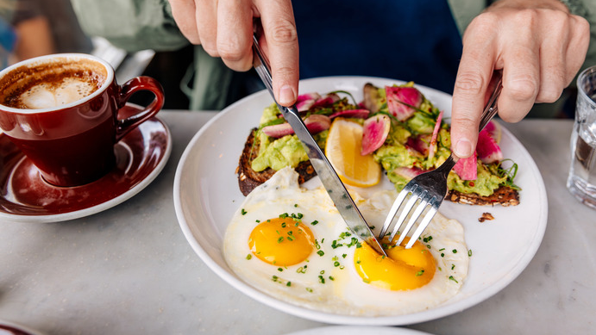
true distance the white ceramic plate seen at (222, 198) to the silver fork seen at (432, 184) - 15.4 cm
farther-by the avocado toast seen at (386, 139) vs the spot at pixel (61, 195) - 5.6 cm
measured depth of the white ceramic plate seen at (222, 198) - 36.3 cm
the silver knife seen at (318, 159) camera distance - 33.2 cm
